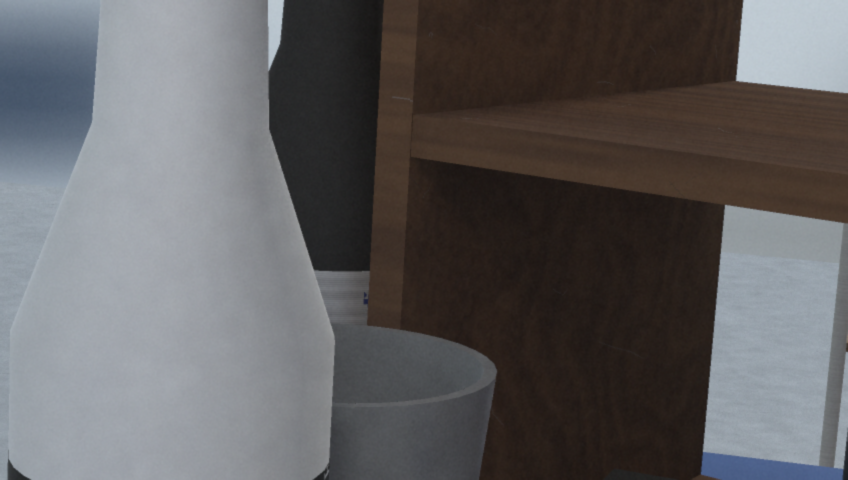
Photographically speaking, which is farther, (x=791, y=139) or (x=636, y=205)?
(x=636, y=205)

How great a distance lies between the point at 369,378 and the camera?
44.2cm

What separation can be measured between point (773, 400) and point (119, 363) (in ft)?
10.525

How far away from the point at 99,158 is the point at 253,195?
28 mm

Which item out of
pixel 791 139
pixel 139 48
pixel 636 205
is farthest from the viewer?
pixel 636 205

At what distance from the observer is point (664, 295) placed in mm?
627

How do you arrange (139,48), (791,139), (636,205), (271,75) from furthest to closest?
(636,205) > (271,75) > (791,139) > (139,48)

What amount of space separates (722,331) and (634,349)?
3.412m

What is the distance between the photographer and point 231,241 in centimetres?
30.6

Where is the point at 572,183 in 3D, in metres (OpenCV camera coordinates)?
(0.047, -0.018, 0.560)

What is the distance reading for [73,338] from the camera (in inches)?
11.94

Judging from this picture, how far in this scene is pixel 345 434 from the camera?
14.68 inches

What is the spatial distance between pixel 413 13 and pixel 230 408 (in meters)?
0.198

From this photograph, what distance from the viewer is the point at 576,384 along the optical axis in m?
0.583

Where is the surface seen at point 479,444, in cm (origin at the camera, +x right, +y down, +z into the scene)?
(1.3, 4.6, 39.9)

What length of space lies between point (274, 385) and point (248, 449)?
0.012m

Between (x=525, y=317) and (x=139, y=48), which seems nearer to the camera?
(x=139, y=48)

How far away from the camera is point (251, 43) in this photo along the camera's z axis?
31.1cm

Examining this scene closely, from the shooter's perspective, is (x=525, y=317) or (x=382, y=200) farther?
(x=525, y=317)

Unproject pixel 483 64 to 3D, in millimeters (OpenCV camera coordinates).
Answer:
(17, -51, 507)

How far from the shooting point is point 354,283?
50.8 centimetres

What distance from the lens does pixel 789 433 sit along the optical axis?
125.67 inches
